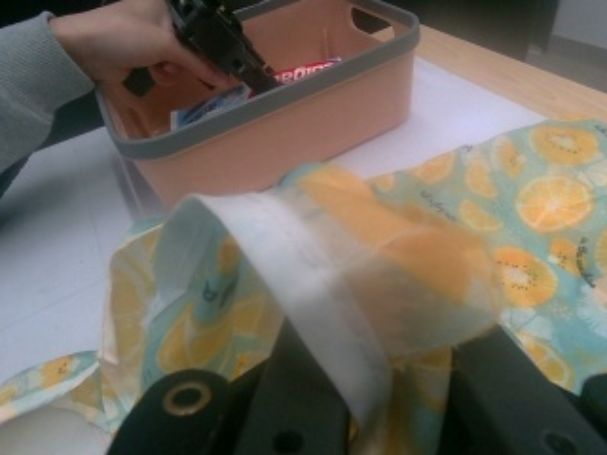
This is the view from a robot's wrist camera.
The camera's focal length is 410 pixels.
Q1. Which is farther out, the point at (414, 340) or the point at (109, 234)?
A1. the point at (109, 234)

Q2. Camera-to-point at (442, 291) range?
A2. 72 mm

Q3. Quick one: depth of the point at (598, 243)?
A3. 244 mm

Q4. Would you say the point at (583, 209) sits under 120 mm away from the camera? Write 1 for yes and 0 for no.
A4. 0

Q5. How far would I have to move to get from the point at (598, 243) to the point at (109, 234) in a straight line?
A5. 374 mm

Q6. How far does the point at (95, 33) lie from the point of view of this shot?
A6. 337 mm

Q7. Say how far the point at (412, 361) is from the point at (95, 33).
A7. 371 mm

